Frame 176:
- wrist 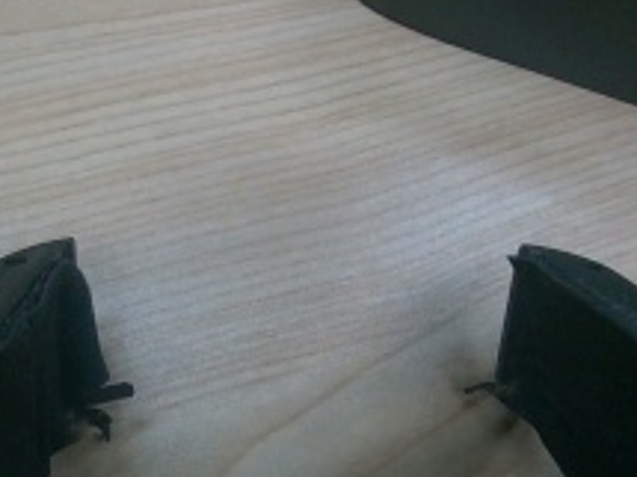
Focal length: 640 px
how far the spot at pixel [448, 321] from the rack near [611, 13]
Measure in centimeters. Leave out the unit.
6.5
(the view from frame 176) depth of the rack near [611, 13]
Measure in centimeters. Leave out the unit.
12.7
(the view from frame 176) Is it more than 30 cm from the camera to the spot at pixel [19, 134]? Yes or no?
No
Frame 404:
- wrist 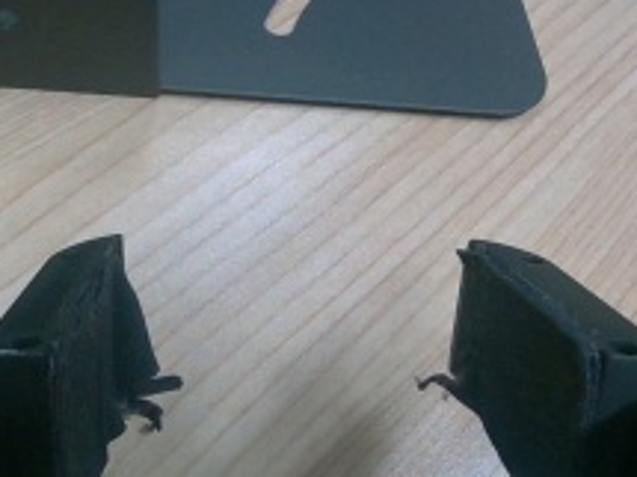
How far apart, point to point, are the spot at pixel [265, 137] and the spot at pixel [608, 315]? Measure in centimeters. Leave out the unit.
9.1
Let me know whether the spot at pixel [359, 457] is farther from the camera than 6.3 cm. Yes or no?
Yes
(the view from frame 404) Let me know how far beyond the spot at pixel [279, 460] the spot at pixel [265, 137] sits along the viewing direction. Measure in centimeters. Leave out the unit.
3.9
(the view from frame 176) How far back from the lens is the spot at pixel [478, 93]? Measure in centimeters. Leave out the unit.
13.7
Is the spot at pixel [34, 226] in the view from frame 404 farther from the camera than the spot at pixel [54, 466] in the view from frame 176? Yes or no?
Yes
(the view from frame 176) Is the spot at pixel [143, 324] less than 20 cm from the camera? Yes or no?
Yes
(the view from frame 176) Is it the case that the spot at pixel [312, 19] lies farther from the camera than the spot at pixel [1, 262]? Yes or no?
Yes
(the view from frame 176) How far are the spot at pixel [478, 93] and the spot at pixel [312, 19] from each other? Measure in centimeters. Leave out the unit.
3.8
